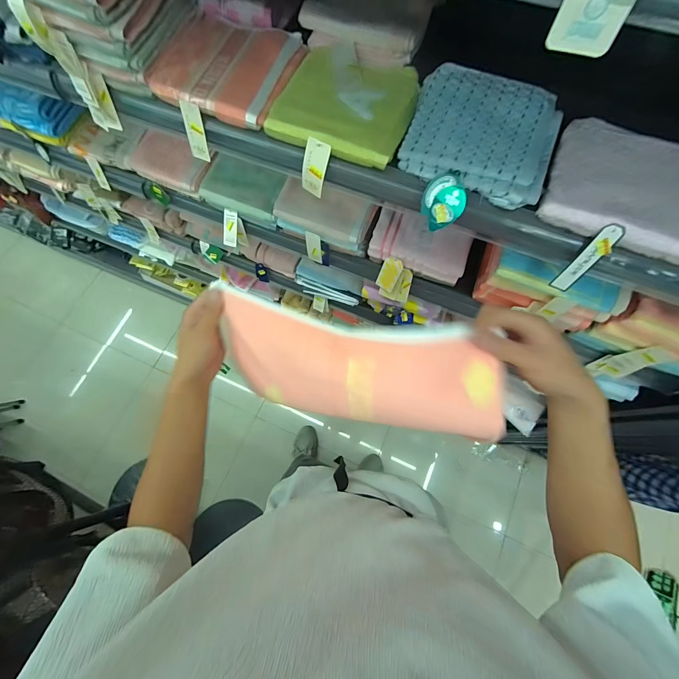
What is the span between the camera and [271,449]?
1606 millimetres

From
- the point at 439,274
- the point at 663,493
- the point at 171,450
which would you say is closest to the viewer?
the point at 171,450

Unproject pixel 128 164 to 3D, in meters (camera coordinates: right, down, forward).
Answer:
(-0.510, -0.422, 0.754)

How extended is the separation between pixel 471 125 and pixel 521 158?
0.081 meters

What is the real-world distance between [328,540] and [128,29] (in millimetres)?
714

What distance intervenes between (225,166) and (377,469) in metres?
1.317

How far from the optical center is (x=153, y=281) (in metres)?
1.752

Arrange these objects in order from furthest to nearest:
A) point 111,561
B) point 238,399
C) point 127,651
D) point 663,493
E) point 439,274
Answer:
point 238,399
point 663,493
point 439,274
point 111,561
point 127,651

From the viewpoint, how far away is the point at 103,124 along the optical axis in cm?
55.5

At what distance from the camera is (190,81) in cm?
46.6

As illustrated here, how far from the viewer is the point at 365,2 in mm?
479

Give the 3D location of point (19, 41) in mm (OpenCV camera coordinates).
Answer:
(-519, -482, 506)

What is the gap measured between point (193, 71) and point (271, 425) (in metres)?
1.432

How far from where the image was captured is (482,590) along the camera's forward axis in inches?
12.08

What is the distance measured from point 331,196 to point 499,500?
1500 mm

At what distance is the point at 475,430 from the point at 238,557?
0.934ft

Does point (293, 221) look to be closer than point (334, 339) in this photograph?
No

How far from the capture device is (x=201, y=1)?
19.95 inches

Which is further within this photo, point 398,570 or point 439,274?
point 439,274

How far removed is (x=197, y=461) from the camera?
421 millimetres

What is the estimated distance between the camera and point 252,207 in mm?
686

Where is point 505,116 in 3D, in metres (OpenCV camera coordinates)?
(0.223, -0.300, 0.419)

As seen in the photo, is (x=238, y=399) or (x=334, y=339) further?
(x=238, y=399)
